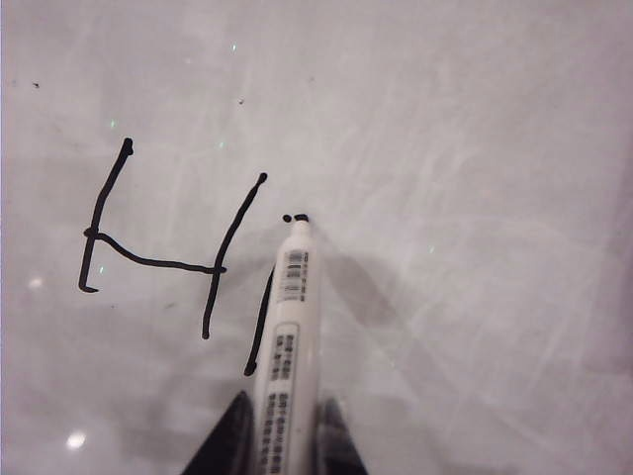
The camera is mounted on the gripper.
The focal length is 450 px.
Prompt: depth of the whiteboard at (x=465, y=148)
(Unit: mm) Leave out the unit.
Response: 157

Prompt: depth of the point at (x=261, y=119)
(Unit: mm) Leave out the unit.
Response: 164

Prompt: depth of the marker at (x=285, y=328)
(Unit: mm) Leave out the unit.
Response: 114

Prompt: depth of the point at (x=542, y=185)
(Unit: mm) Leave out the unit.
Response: 157

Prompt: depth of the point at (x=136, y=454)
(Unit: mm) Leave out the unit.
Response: 229

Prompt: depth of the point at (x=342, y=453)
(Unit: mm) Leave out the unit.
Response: 79

